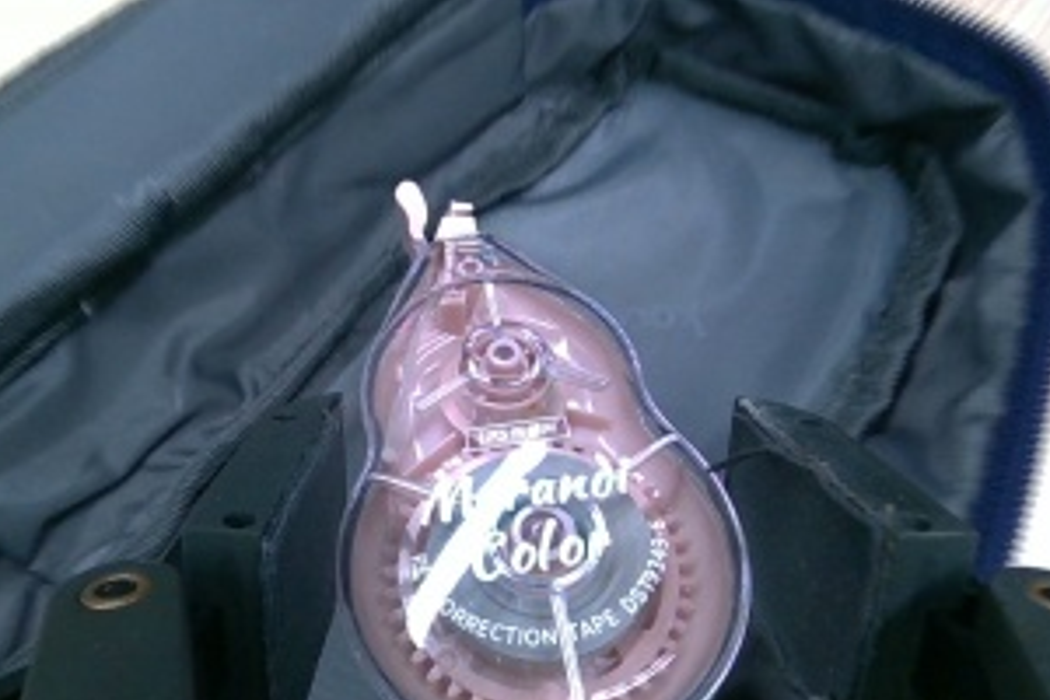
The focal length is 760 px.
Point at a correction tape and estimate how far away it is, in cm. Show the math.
Position in the image: (547, 582)
Opposite edges: (367, 466), (734, 516)
Size in the image = sqrt((734 - 367)**2 + (516 - 466)**2) = 370 px
Actual size ~ 4.5 cm
Distance from the camera = focal length * actual size / size in the image = 760 * 4.5 / 370 = 9.2 cm
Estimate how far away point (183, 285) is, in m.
0.142
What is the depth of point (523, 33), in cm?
17.5
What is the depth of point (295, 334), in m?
0.157
